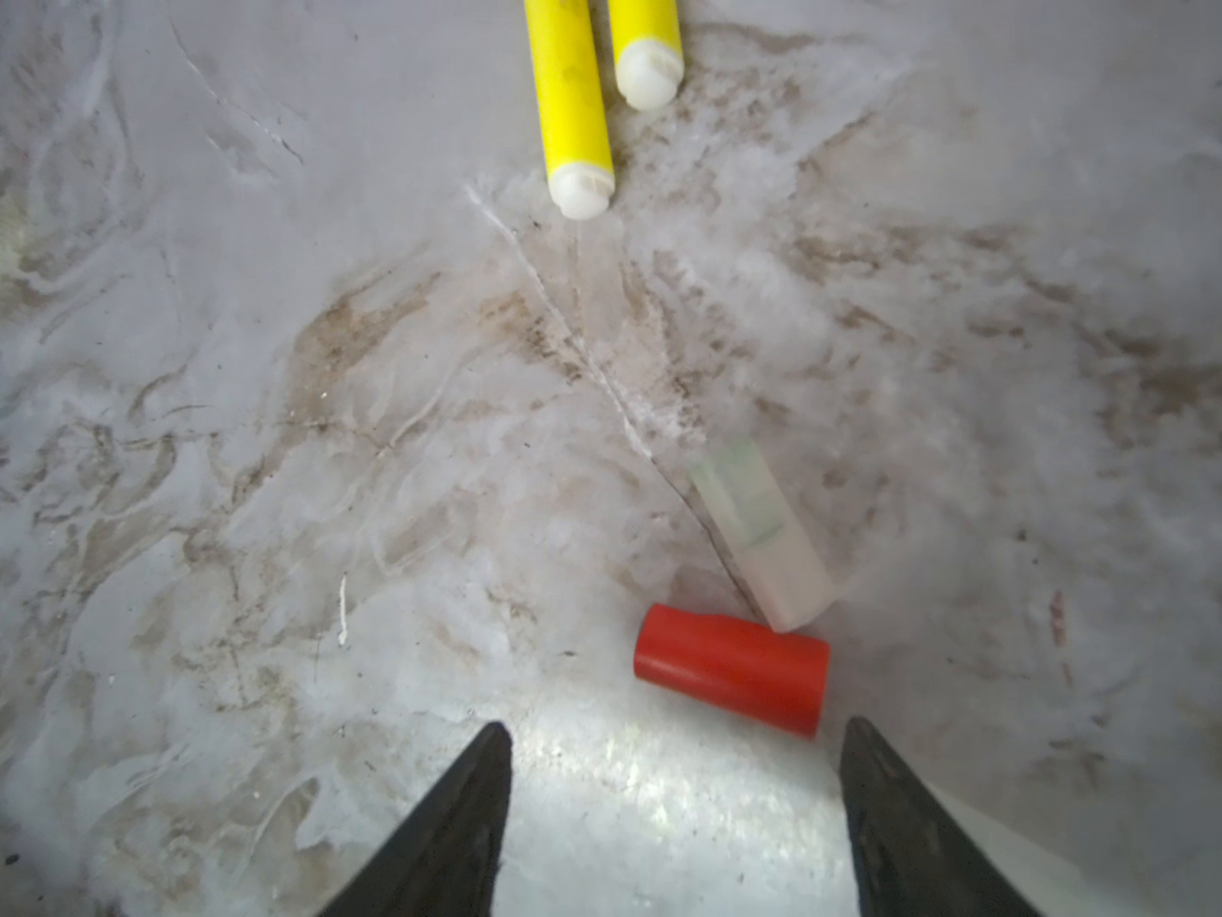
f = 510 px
Operator: which direction does the red cap at x=751, y=670 need to be dragged to reach the yellow pen at x=562, y=46, right or left?
Robot: Left
Operator: in the picture, is the yellow pen at x=562, y=46 down or up relative to the red cap at x=751, y=670?
Robot: Up
